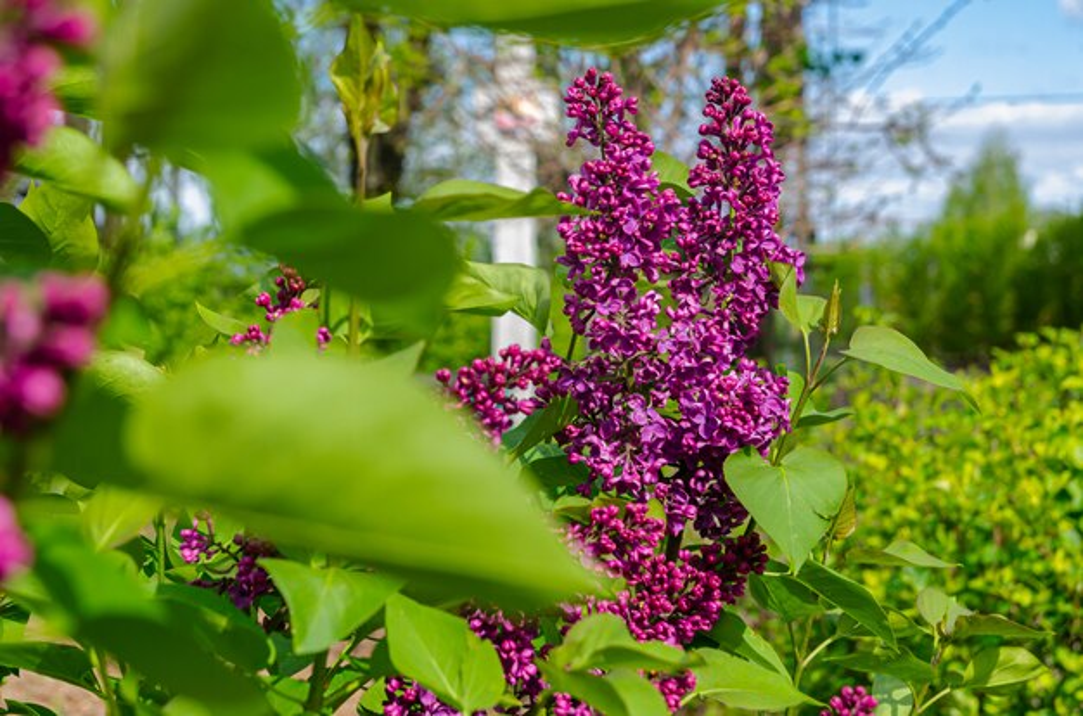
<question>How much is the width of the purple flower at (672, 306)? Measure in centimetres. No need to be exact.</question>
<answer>9 cm</answer>
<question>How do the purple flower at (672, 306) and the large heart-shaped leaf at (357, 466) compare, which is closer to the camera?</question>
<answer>the large heart-shaped leaf</answer>
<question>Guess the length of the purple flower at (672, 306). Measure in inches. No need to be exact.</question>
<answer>7 in</answer>
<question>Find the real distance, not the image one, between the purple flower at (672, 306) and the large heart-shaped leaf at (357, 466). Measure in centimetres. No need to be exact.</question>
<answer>39 cm</answer>
